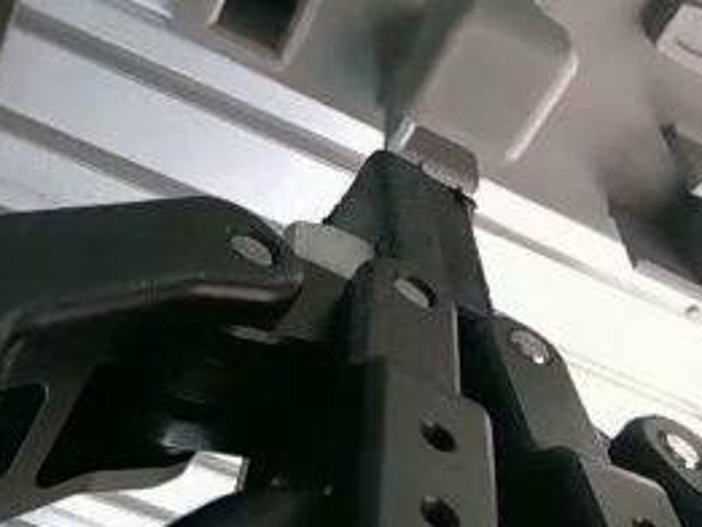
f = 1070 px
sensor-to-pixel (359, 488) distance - 8.5 centimeters.
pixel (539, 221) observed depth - 39.9 centimeters.
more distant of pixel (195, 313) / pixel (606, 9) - Pixel (606, 9).
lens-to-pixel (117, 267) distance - 10.2 centimeters.
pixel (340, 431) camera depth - 9.8 centimeters.
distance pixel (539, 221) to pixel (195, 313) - 30.5 centimeters.
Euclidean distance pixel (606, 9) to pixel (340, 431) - 28.1 centimeters.
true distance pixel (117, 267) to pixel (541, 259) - 32.1 centimeters.
